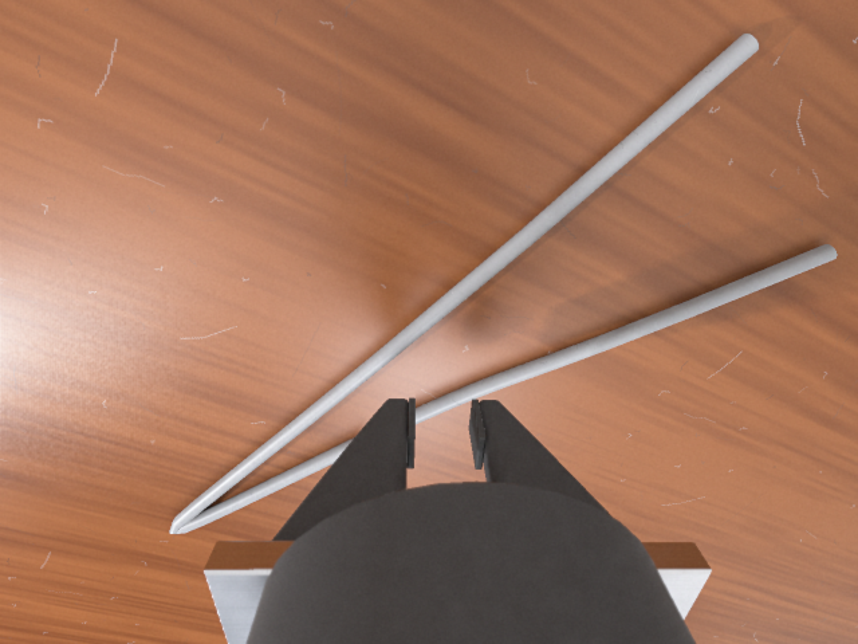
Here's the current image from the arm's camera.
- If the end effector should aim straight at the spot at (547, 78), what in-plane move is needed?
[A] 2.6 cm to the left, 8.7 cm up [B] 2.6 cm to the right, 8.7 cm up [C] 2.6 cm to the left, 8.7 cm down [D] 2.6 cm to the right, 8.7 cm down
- B
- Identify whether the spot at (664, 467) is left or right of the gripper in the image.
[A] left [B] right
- B
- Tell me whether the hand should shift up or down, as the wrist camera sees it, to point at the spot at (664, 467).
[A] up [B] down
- B
